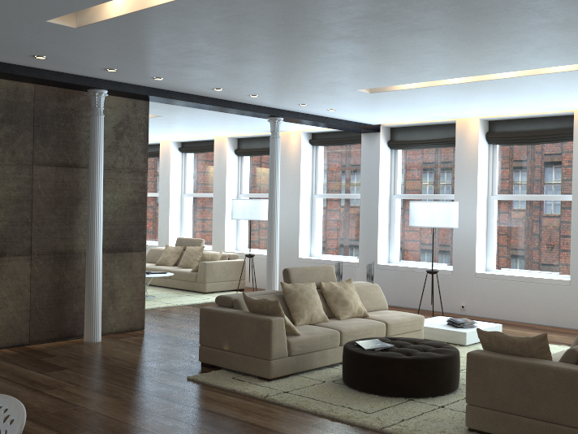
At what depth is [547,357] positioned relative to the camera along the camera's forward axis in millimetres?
4963

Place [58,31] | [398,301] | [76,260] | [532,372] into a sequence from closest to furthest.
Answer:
[532,372] → [58,31] → [76,260] → [398,301]

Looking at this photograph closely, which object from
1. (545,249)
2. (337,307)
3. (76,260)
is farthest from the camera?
(545,249)

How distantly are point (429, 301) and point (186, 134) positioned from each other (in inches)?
235

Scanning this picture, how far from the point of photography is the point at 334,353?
716 centimetres

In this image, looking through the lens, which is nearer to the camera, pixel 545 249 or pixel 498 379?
pixel 498 379

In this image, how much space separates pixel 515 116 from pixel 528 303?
2.72m

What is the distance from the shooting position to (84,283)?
337 inches

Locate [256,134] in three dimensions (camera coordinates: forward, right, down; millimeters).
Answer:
(14097, -625, -1613)

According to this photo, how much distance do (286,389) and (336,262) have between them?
6.55m

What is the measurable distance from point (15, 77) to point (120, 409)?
3.89m

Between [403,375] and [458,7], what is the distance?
2972mm

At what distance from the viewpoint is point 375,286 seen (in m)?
8.72

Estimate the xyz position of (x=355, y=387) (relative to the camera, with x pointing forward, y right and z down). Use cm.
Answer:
(624, 57, 147)

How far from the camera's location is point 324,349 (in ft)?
23.1

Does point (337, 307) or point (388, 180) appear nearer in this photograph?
point (337, 307)

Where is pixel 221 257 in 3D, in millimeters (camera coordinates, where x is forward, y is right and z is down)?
(13522, -1267, 752)

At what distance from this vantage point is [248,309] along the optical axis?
6.88 m

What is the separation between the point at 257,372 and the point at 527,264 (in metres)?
5.62

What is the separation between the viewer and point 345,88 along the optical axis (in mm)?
8420

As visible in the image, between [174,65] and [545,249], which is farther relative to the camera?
[545,249]

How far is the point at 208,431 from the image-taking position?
512 cm

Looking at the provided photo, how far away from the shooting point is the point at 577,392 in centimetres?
459
